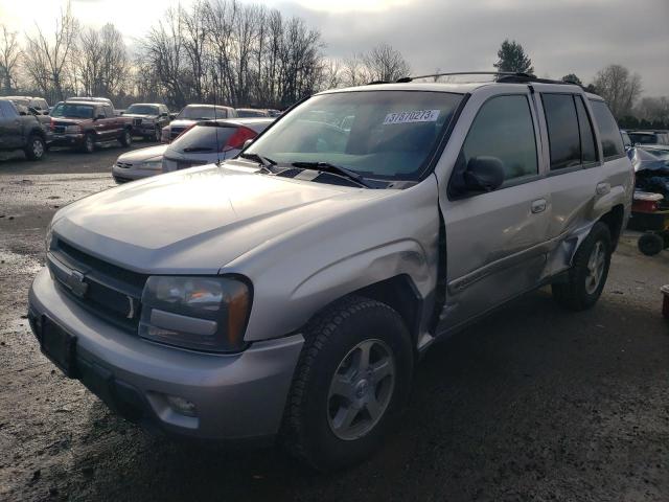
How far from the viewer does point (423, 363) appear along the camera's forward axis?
3.82 m

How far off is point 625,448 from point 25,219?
8.42 m

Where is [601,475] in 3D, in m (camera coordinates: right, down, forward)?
(1.29, 1.09, 2.65)

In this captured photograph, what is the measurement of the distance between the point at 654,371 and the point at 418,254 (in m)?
2.28

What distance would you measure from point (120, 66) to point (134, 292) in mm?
79901

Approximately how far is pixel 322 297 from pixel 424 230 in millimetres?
776

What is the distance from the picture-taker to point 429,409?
127 inches

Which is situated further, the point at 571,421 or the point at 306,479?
the point at 571,421

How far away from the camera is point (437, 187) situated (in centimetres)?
289

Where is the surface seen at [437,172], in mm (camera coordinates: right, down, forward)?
(550, -422, 2922)

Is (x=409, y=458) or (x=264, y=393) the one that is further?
(x=409, y=458)

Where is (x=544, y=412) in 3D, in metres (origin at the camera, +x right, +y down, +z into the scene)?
(1.23, 0.95, 3.21)

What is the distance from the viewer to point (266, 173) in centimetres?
334

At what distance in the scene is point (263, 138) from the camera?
403 centimetres

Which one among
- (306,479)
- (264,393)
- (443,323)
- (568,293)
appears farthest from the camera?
(568,293)

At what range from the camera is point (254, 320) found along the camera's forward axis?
2.11m

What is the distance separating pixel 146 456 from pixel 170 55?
4933 centimetres

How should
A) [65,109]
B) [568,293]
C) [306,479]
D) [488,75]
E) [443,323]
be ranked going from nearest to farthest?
1. [306,479]
2. [443,323]
3. [488,75]
4. [568,293]
5. [65,109]

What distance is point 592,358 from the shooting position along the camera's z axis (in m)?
4.00

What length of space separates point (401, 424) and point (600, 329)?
240 cm

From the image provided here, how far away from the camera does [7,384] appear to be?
11.0 feet

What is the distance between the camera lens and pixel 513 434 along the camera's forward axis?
2.97 metres

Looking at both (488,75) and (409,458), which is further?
(488,75)
